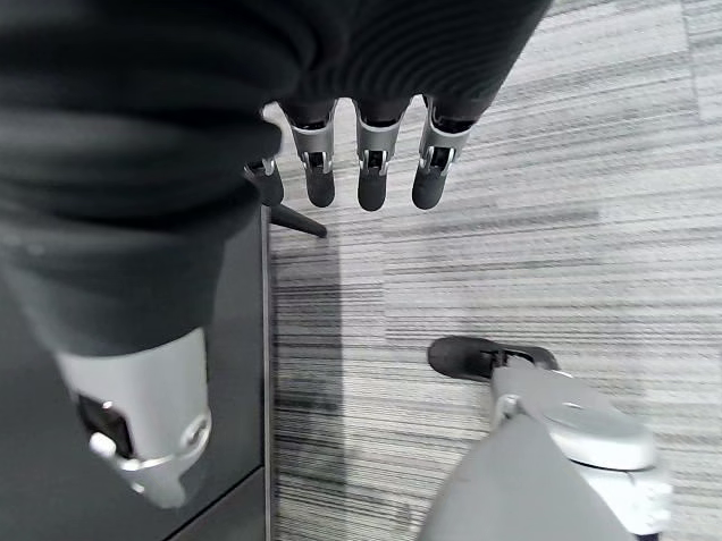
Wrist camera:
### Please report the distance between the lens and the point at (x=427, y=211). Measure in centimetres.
Around 67.0 centimetres.

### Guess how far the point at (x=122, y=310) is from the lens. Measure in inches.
Around 2.3 inches.

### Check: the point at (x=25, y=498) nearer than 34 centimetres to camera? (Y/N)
Y.

